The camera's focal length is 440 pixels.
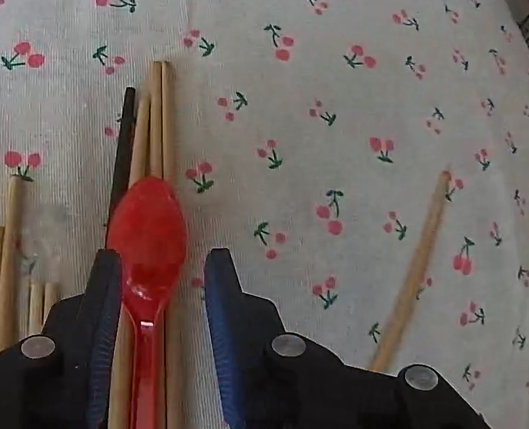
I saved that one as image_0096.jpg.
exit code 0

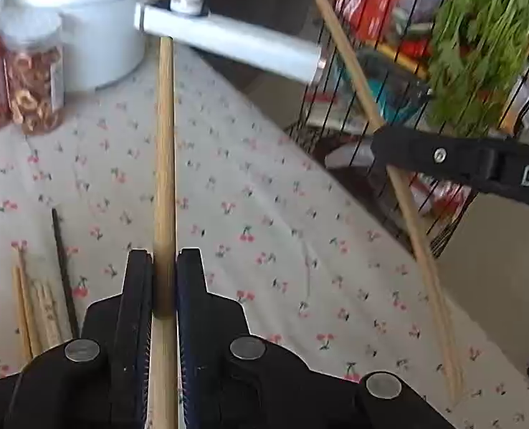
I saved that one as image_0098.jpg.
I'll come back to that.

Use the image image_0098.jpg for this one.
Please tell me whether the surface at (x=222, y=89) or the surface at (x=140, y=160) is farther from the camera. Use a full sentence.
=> Of the two, the surface at (x=222, y=89) and the surface at (x=140, y=160), the farther is the surface at (x=222, y=89).
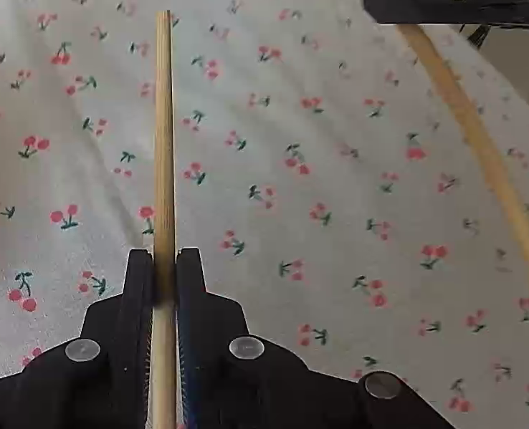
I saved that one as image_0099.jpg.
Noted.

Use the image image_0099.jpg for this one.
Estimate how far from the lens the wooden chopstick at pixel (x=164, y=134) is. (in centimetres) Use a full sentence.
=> The camera sees the wooden chopstick at pixel (x=164, y=134) at a depth of 14.5 centimeters.
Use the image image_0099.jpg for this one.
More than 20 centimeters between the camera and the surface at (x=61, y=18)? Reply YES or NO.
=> YES
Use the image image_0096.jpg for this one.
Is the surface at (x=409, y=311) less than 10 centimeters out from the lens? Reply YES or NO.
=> NO
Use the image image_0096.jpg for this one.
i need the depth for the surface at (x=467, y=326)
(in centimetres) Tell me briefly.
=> The surface at (x=467, y=326) is at a depth of 18.8 centimeters.
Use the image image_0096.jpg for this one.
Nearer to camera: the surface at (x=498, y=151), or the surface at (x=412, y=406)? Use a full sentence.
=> Measured from the camera, the closer of the surface at (x=498, y=151) and the surface at (x=412, y=406) is the surface at (x=412, y=406).
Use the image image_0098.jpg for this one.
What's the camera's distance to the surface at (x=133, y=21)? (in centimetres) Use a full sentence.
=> Seen from the camera, the surface at (x=133, y=21) lies at a depth of 42.6 centimeters.
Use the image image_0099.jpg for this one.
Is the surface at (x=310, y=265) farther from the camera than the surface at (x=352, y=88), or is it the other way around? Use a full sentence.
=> Comparing the surface at (x=352, y=88) and the surface at (x=310, y=265), the more distant object is the surface at (x=352, y=88).
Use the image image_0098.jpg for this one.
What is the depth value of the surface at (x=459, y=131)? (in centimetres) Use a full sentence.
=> The z-distance from the camera to the surface at (x=459, y=131) is 41.7 centimeters.
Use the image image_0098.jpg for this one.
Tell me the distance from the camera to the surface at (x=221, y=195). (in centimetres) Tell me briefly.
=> The depth of the surface at (x=221, y=195) is 41.2 centimeters.
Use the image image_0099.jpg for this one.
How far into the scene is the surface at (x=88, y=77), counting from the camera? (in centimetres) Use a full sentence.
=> Measured from the camera, the surface at (x=88, y=77) is 22.3 centimeters away.
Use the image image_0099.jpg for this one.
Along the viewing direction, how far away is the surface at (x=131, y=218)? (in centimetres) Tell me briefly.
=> The surface at (x=131, y=218) sits 19.7 centimeters from the camera.
